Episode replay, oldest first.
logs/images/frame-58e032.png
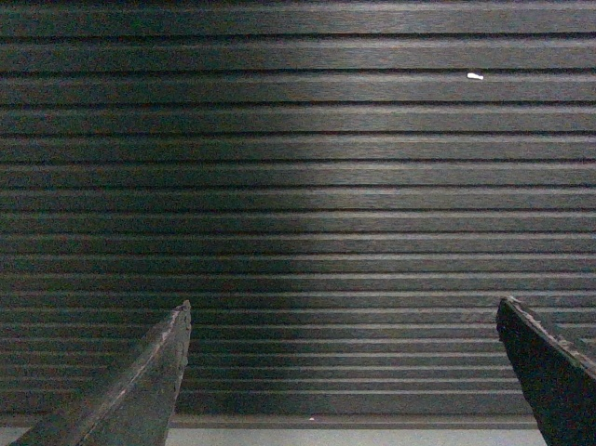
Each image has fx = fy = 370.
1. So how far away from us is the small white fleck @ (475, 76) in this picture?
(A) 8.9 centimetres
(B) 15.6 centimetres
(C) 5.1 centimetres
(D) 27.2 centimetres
D
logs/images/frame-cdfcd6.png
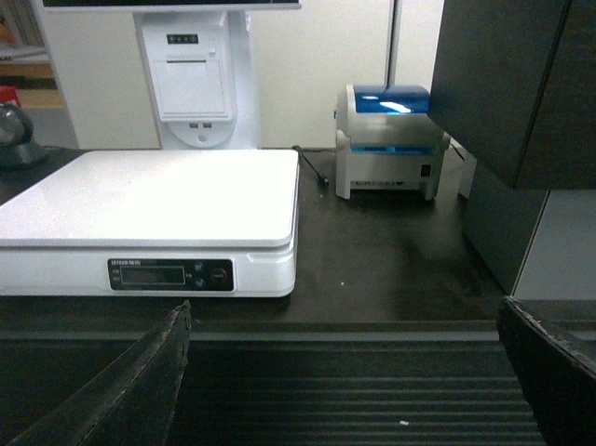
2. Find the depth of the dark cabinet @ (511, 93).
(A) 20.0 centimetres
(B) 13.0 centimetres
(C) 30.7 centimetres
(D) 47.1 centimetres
C
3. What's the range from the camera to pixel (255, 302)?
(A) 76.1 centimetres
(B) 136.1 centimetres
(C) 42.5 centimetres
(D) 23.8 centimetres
C
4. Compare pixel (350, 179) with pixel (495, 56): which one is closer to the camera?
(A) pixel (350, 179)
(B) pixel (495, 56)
B
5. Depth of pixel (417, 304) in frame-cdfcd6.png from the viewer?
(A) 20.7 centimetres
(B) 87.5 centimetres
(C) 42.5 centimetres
C
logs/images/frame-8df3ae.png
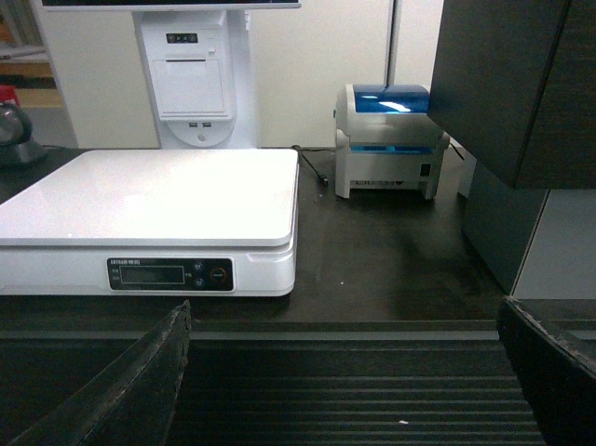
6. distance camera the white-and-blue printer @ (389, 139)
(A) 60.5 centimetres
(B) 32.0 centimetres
A
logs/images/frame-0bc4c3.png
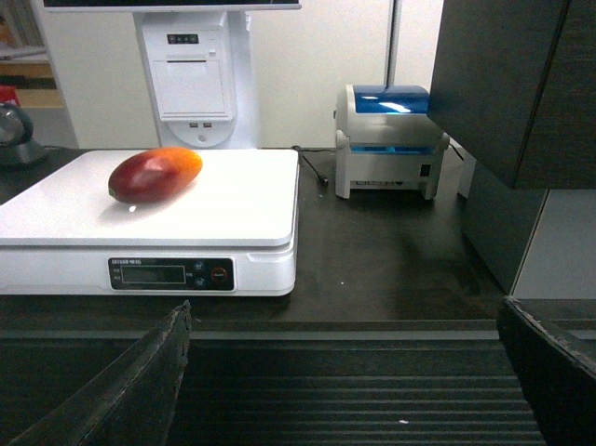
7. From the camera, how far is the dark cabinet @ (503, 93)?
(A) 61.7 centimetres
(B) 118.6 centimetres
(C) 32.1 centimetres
C
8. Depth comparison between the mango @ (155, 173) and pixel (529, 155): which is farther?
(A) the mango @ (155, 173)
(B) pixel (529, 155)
A
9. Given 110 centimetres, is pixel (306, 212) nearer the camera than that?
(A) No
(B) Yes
B
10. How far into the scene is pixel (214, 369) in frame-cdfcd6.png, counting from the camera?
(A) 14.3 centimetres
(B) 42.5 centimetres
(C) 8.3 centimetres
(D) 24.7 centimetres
B
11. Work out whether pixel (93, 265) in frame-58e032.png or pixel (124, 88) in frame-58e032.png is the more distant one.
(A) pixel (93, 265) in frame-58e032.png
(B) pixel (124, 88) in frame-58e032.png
A
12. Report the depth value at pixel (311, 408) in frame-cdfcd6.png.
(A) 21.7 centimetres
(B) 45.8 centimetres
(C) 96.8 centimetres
B
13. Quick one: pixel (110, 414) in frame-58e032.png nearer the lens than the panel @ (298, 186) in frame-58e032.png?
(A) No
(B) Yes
B
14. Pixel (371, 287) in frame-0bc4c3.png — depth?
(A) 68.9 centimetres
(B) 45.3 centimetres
B
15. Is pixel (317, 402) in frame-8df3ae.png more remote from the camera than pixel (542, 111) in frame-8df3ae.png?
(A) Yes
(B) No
A
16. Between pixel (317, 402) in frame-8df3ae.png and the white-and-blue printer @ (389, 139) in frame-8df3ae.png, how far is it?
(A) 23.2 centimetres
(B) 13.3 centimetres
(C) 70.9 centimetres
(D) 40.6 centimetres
D
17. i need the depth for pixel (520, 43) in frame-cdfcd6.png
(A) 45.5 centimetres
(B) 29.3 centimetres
B
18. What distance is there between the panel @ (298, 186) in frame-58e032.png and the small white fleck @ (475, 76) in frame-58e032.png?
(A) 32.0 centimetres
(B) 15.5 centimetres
B
